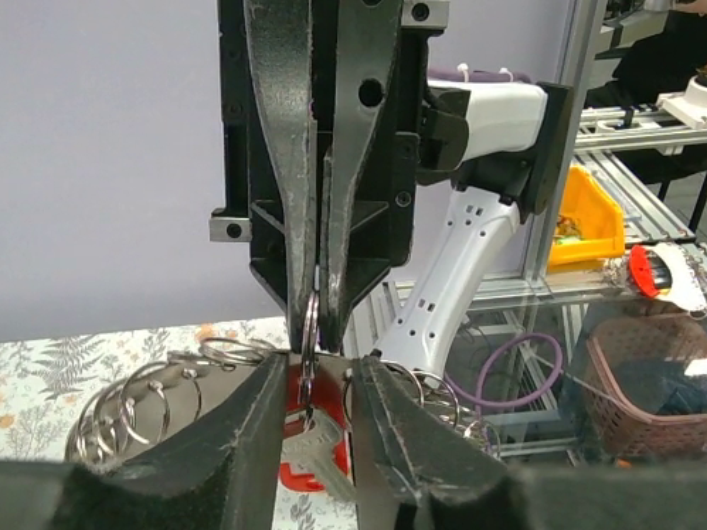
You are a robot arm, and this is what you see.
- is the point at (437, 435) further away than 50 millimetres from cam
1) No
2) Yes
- 2
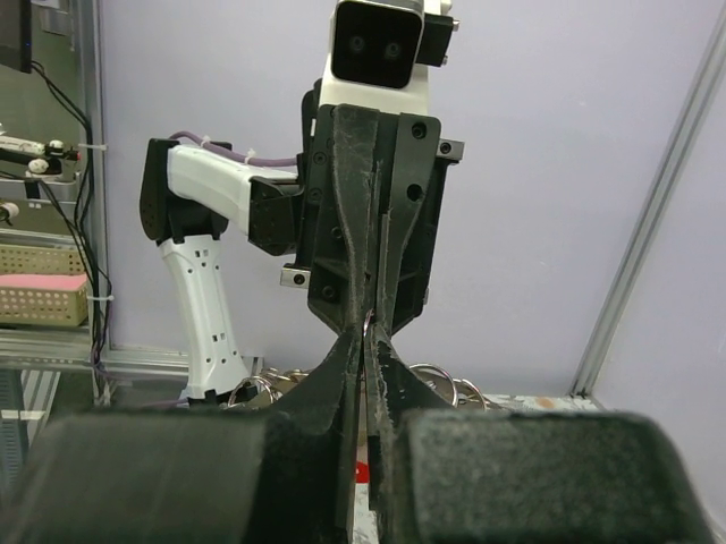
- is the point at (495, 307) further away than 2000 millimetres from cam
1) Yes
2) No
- 2
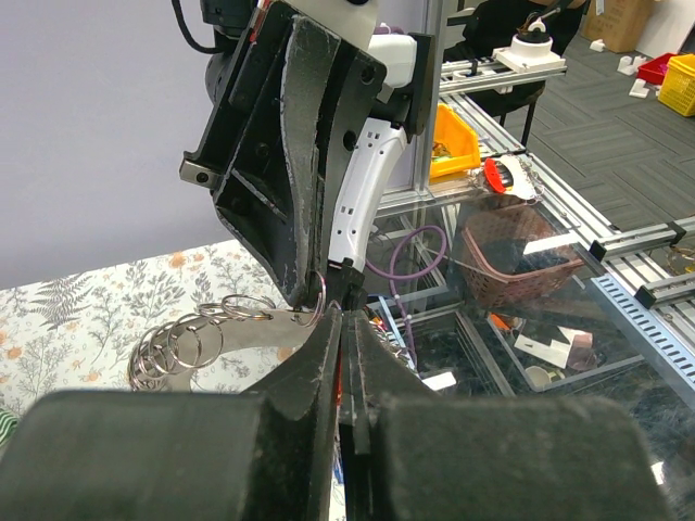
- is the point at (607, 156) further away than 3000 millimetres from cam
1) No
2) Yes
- 1
